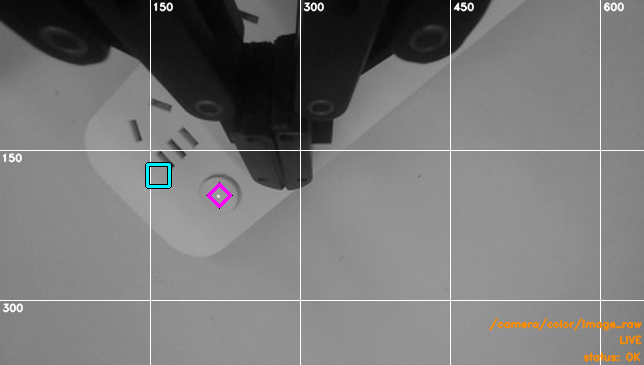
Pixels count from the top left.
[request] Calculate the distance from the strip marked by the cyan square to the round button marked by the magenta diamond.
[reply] 0.025 m
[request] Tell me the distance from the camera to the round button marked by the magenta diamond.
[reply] 0.126 m
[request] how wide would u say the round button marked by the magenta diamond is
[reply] 0.015 m
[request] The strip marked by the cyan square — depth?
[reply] 0.127 m
